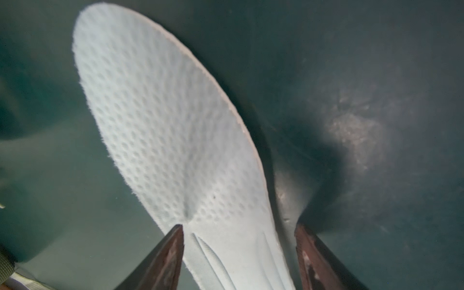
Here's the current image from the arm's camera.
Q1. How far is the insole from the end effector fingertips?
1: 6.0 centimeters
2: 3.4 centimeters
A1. 1

